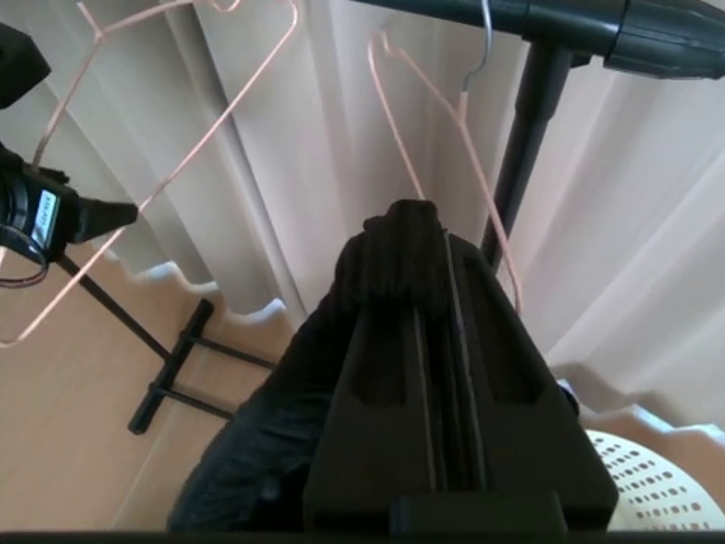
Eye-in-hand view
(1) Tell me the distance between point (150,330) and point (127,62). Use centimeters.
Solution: Straight line: 92.8 cm.
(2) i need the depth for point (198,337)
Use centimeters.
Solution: Point (198,337) sits about 141.5 cm away.
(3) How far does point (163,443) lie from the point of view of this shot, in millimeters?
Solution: That's 1297 mm.
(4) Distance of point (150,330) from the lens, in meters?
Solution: 1.460 m.
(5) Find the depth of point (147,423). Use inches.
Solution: Roughly 52.0 in.
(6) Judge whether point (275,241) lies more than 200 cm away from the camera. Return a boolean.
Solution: false
